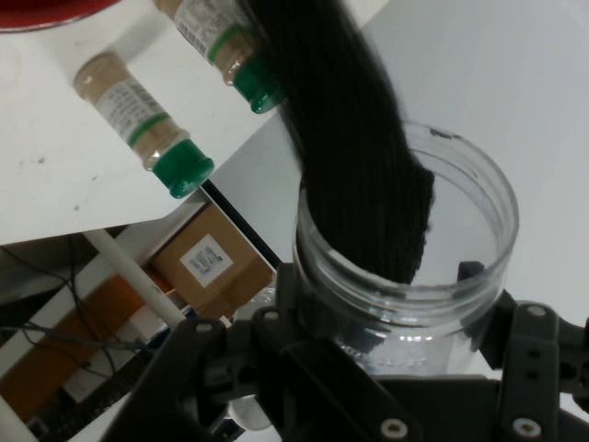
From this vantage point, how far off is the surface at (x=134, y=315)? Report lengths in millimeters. About 1221 millimeters.
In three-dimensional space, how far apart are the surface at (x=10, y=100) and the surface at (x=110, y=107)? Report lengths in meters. roughly 0.057 meters
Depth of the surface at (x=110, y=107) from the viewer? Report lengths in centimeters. Depth: 36.1 centimeters.
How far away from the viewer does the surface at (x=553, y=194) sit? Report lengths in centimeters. About 88.8 centimeters from the camera.
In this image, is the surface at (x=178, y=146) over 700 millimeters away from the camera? No.
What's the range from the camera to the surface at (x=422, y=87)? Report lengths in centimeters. Estimated at 90.5 centimeters.
